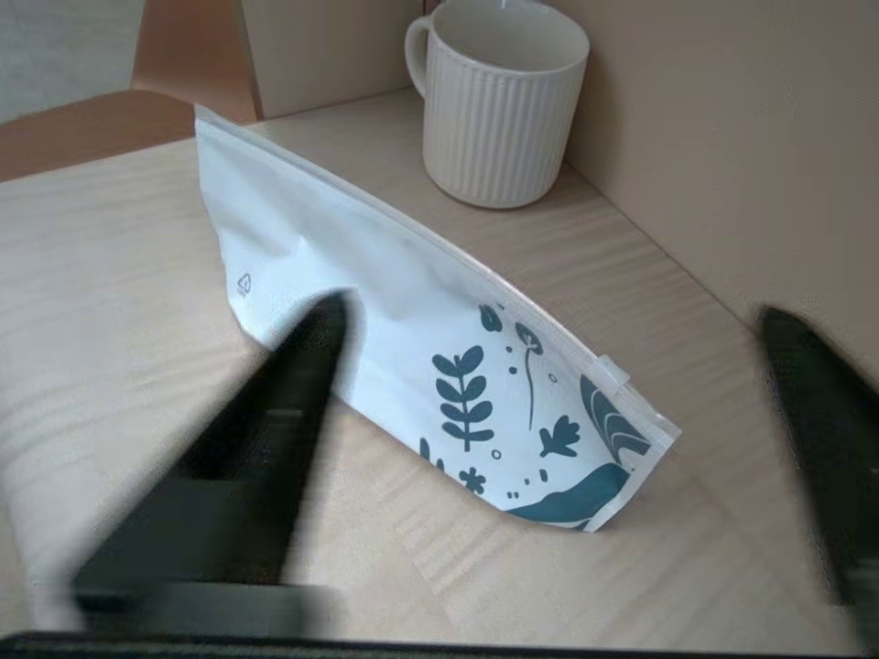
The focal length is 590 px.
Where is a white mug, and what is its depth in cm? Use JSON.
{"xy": [498, 76], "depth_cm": 30.0}
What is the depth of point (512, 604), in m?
0.22
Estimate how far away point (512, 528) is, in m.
0.24
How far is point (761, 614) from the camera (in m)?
0.23
